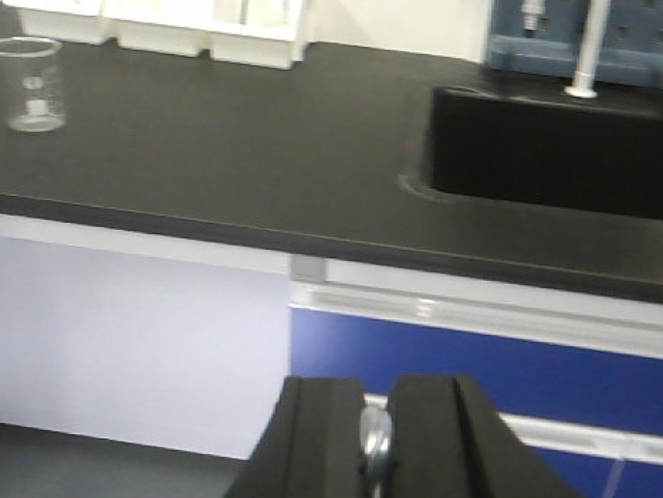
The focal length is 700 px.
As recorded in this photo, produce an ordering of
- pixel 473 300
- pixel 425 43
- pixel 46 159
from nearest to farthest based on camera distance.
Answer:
pixel 473 300 → pixel 46 159 → pixel 425 43

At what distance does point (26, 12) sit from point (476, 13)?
76.2 centimetres

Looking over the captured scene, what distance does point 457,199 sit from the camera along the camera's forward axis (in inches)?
30.66

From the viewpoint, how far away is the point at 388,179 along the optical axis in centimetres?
80.9

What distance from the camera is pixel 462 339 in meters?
0.730

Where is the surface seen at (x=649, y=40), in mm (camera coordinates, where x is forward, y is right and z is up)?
(1204, 558, 367)

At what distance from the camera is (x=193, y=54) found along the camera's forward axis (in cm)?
117.9

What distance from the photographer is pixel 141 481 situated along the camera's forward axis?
1.306 meters

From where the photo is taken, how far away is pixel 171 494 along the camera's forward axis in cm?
128.1

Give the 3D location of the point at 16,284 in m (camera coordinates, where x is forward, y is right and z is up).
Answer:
(1.241, -0.535, -0.060)

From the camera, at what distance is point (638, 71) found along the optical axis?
45.91 inches

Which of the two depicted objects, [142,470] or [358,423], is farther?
[142,470]

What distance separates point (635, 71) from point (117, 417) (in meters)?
1.127

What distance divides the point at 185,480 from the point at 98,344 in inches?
11.56

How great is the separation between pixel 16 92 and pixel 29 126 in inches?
1.65

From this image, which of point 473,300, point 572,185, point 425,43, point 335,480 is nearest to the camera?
point 335,480

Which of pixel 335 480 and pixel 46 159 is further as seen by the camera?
pixel 46 159

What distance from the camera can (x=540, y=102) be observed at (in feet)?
3.624

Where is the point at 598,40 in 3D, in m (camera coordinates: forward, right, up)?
(1.105, 0.429, 0.336)

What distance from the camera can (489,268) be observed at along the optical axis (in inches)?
26.57

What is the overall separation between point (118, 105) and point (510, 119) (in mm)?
594

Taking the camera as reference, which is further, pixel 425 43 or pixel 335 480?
pixel 425 43

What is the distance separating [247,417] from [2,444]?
1.560 feet
